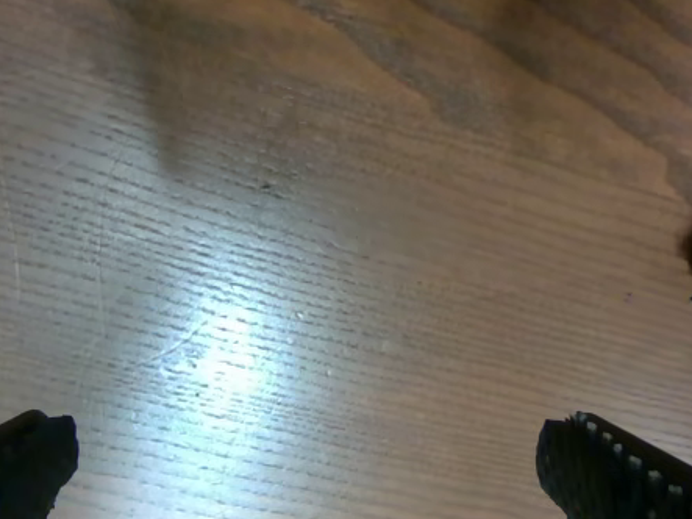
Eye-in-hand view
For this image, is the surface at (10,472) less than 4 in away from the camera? Yes
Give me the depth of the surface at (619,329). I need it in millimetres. The surface at (619,329) sits 191 mm from the camera.
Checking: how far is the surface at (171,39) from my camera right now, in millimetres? From the lens, the surface at (171,39) is about 127 mm away.
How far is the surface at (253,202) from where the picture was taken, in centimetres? The range from the camera to the surface at (253,202) is 14.9 cm.
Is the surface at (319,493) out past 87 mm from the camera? Yes
